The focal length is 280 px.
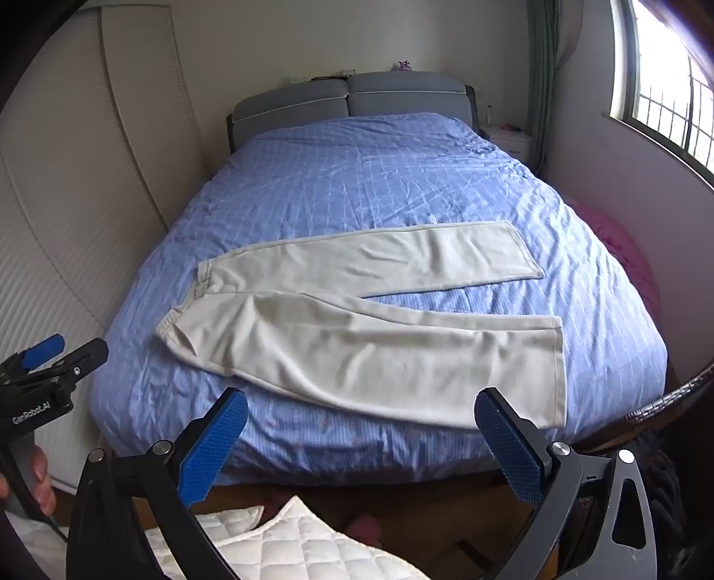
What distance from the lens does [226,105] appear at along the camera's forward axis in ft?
5.608

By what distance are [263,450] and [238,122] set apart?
2.190 m

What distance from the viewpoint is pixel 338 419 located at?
17.85 inches

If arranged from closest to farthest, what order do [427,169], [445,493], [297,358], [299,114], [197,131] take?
[297,358]
[445,493]
[427,169]
[299,114]
[197,131]

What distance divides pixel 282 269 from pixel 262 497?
2.546 ft

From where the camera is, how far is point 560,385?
41.6 cm

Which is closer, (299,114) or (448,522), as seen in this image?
(448,522)

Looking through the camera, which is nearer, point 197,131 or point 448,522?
point 448,522

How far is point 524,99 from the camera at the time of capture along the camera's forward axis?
158.2cm

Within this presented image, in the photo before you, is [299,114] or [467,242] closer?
[467,242]

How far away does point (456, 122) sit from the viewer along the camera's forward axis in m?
1.469

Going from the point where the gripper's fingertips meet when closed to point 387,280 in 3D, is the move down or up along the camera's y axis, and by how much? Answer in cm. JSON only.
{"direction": "up", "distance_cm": 9.6}

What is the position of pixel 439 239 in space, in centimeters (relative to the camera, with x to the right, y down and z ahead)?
(20.7, -17.8, 69.2)

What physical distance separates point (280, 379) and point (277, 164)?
1.188 meters

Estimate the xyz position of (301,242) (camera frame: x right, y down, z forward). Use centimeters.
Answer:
(-16.4, -17.7, 73.6)

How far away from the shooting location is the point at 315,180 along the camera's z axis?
101.0 centimetres

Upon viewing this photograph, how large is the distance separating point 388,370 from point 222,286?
18.47 inches

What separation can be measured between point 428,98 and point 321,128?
80.8 centimetres

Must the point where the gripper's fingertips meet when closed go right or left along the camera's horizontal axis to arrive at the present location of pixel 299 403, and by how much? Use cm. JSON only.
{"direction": "left", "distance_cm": 11.3}

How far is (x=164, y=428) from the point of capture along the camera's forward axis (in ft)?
1.518

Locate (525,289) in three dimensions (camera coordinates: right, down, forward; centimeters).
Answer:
(38.7, -4.0, 56.5)

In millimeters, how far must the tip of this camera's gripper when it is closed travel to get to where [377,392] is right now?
356

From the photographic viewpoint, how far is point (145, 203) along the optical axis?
135.7cm

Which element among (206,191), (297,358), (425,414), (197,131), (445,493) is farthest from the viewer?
(197,131)

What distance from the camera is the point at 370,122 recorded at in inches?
56.58

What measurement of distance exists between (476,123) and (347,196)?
5.227 ft

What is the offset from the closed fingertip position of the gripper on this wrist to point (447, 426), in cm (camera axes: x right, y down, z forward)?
(14.7, 16.9, 29.6)
